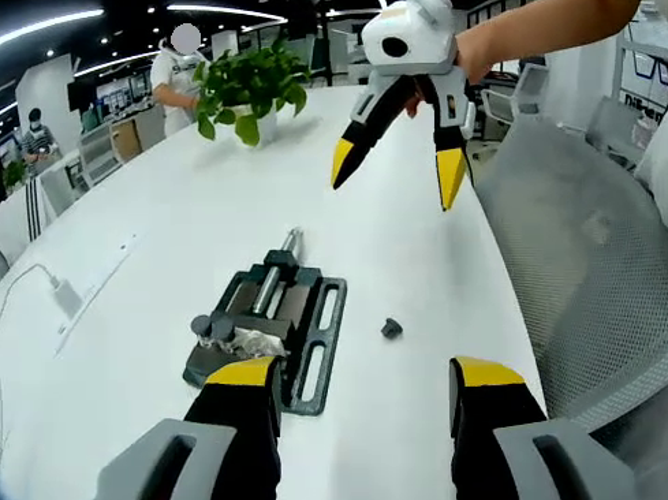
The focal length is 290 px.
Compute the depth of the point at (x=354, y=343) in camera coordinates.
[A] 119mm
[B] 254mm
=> [B]
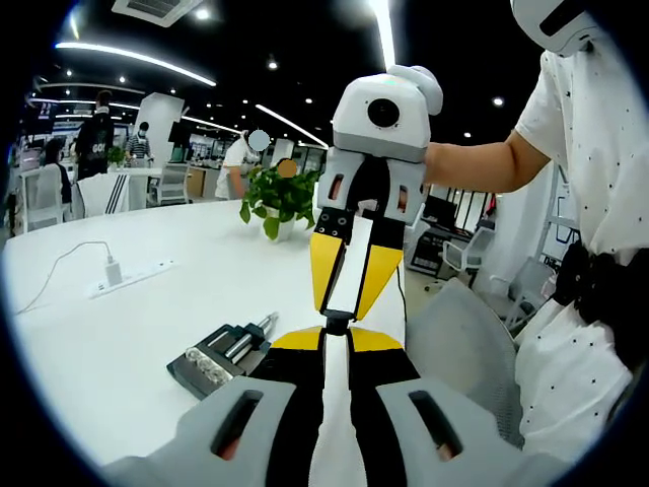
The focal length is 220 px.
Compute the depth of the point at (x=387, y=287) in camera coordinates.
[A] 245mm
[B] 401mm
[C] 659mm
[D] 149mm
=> [C]
